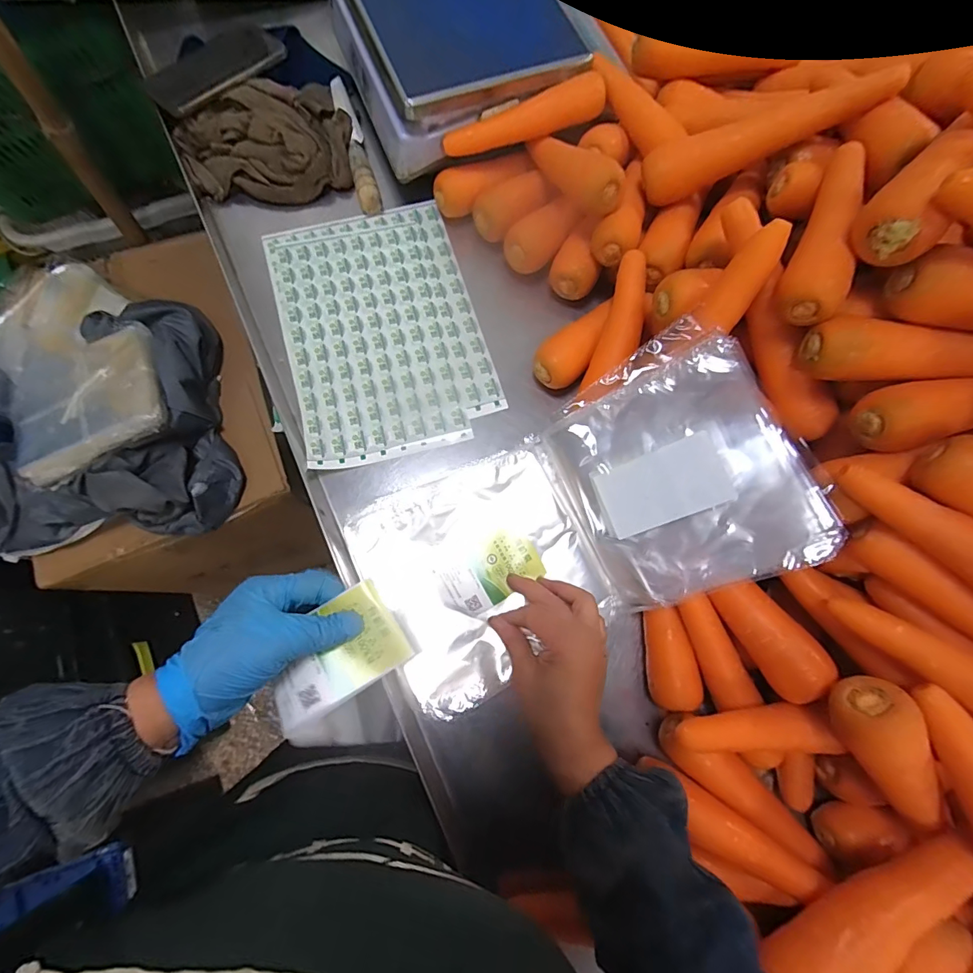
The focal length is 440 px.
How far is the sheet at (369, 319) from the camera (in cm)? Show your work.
Opposite edges: (360, 215), (410, 454)
Actual size ≈ 27.5 cm
Size in the image = sqrt((410 - 360)^2 + (454 - 215)^2) = 244 px
Distance = focal length * actual size / size in the image = 440 * 27.5 / 244 = 49.6 cm
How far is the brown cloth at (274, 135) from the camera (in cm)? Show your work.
Opposite edges: (172, 137), (350, 137)
Actual size ≈ 21.4 cm
Size in the image = 350 - 172 = 178 px
Distance = focal length * actual size / size in the image = 440 * 21.4 / 178 = 52.9 cm
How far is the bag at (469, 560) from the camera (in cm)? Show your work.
Opposite edges: (392, 494), (493, 697)
Actual size ≈ 21.1 cm
Size in the image = sqrt((493 - 392)^2 + (697 - 494)^2) = 227 px
Distance = focal length * actual size / size in the image = 440 * 21.1 / 227 = 40.9 cm
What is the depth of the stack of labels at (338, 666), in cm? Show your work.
Opposite edges: (358, 582), (357, 744)
Actual size ≈ 11.3 cm
Size in the image = sqrt((358 - 357)^2 + (744 - 582)^2) = 162 px
Distance = focal length * actual size / size in the image = 440 * 11.3 / 162 = 30.7 cm
